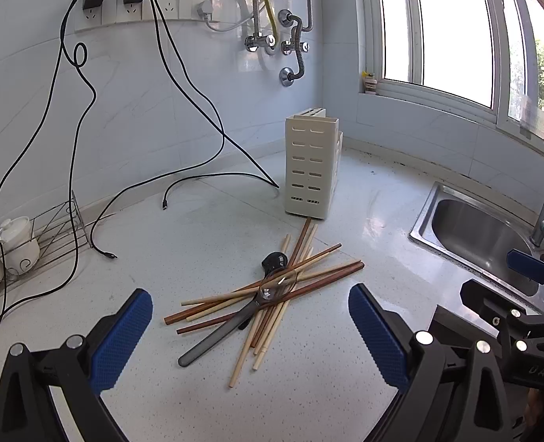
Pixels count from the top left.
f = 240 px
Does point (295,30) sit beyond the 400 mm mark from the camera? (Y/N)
Y
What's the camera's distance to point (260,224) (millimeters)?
412 mm
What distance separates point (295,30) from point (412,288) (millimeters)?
684 mm
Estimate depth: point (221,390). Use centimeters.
18 cm
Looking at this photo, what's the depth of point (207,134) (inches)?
22 in
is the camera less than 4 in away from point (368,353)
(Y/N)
N
